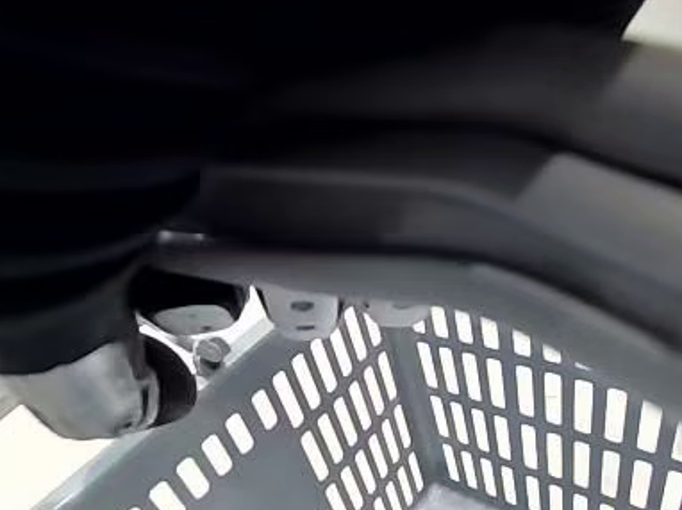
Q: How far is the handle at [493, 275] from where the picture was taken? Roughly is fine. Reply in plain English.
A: The handle at [493, 275] appears at a camera distance of 7 cm.
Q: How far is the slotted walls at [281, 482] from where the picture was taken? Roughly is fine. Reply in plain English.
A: The slotted walls at [281, 482] appears at a camera distance of 23 cm.
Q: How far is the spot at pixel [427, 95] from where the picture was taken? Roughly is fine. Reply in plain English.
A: The spot at pixel [427, 95] appears at a camera distance of 7 cm.
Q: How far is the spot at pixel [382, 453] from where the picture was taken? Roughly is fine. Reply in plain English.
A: The spot at pixel [382, 453] appears at a camera distance of 29 cm.
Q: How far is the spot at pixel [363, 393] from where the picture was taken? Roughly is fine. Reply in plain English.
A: The spot at pixel [363, 393] appears at a camera distance of 28 cm.
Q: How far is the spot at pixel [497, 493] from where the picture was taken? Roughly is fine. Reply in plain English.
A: The spot at pixel [497, 493] appears at a camera distance of 31 cm.
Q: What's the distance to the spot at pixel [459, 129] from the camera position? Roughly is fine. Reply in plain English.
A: The range from the camera to the spot at pixel [459, 129] is 7 cm.
